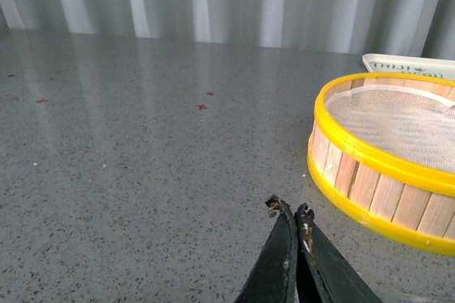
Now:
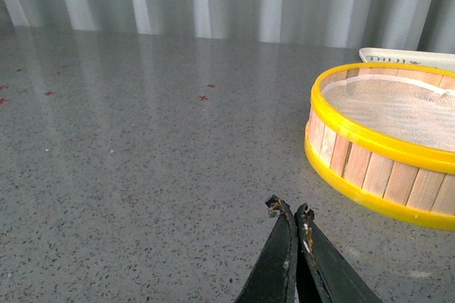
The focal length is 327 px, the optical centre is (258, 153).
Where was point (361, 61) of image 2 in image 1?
[365, 69]
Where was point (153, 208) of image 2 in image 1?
[146, 231]
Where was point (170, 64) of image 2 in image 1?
[168, 69]
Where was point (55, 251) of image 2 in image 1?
[38, 282]
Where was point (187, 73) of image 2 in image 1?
[185, 79]
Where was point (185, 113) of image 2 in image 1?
[182, 123]
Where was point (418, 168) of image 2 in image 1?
[431, 193]
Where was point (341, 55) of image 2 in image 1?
[344, 62]
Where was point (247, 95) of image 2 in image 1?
[248, 104]
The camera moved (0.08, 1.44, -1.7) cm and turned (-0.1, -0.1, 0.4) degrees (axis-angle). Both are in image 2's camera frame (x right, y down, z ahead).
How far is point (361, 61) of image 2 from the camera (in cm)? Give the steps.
Match in image 1: (365, 69)
Lens distortion: small
Corrected for the turn = (365, 69) rotated by (0.1, 0.1, -0.4) degrees = (365, 68)
Parallax in y = 68 − 61 = 7 px, too small to triangulate
Depth ≈ 65.6 cm
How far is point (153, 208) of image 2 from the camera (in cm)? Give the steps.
Match in image 1: (146, 231)
Lens distortion: small
Corrected for the turn = (146, 231) rotated by (0.1, 0.1, -0.4) degrees = (147, 231)
Parallax in y = 231 − 208 = 23 px
Pixels from centre = 231 − 153 = 78 px
Depth = (focal length × move down − pixels from centre × move ahead) ÷ parallax = (327 × 1.44 − 78 × (-1.7)) ÷ 23 = (470.88 − (-132.6)) ÷ 23 = 603.48 ÷ 23 = 26.2 cm
